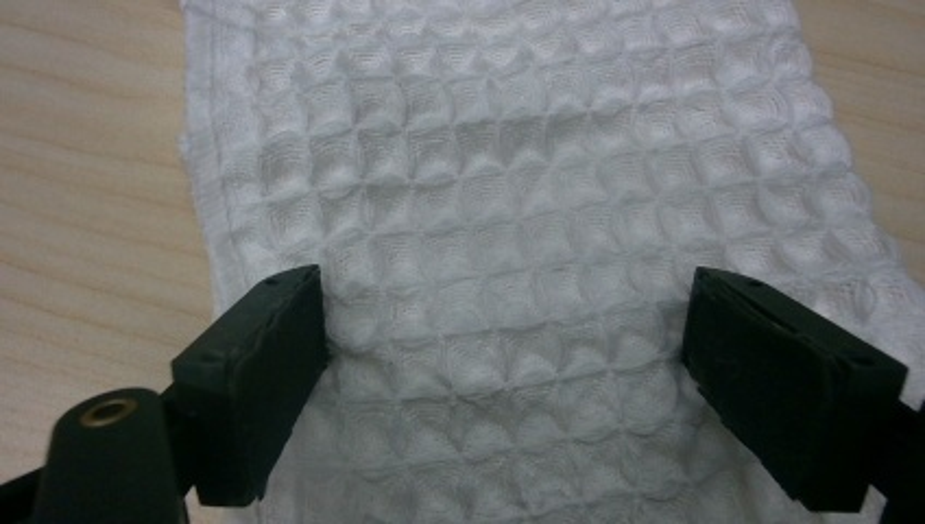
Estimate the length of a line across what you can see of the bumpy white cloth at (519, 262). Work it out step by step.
Physical size ≈ 15.7 cm
Endpoints: (212, 262), (897, 262)
Size in pixels = 897 − 212 = 685 px
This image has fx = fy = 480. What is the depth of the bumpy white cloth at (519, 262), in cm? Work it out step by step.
Distance from the camera = focal length × physical size / size in pixels = 480 × 15.7 / 685 = 11.0 cm
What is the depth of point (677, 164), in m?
0.115
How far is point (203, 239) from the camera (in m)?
0.113
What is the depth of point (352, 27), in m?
0.126
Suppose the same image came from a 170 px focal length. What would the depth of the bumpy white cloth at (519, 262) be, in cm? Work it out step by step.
Distance from the camera = focal length × physical size / size in pixels = 170 × 15.7 / 685 = 3.9 cm
